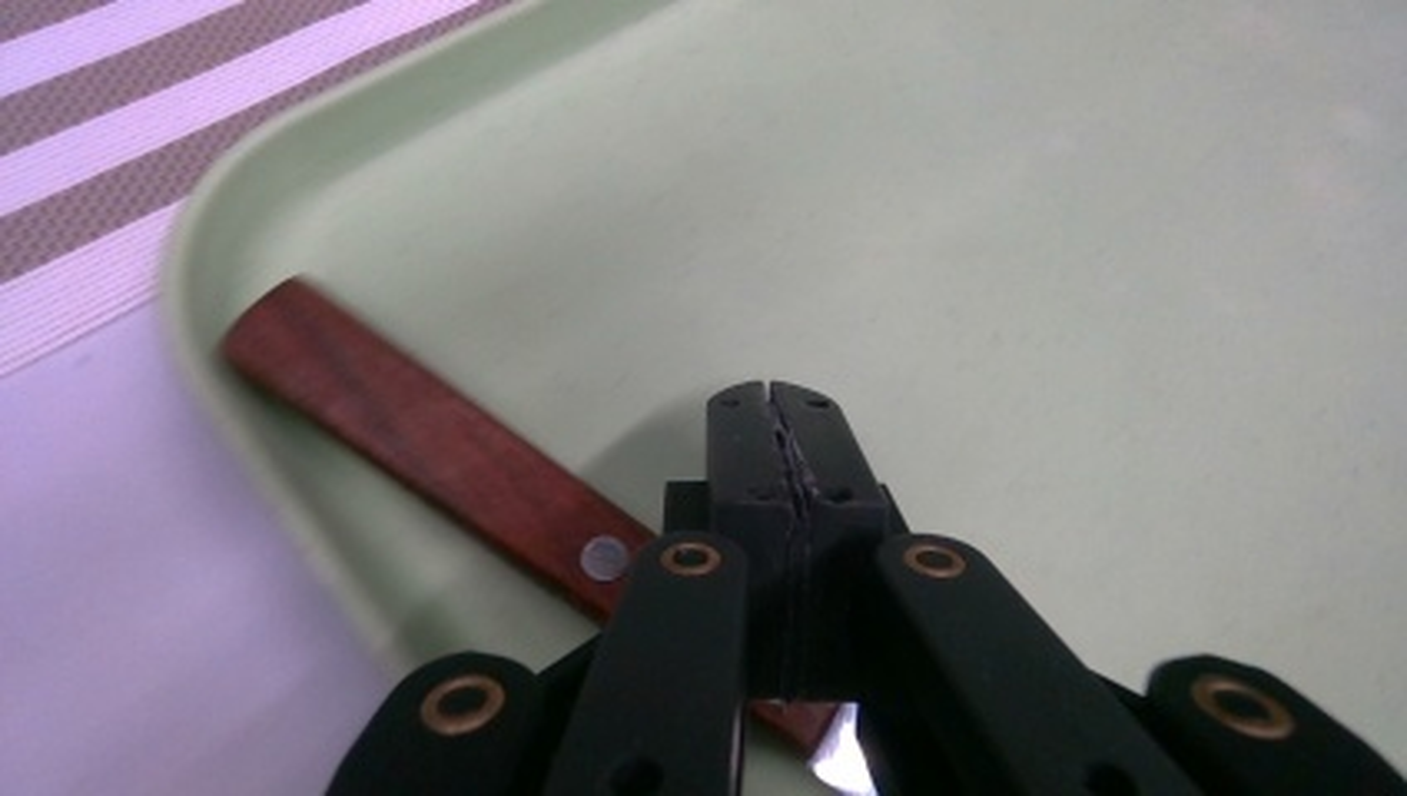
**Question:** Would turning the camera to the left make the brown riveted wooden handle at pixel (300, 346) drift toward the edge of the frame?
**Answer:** no

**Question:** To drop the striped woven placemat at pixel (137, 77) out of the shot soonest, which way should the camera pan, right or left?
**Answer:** right

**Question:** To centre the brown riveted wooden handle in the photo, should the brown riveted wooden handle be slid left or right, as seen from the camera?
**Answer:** right

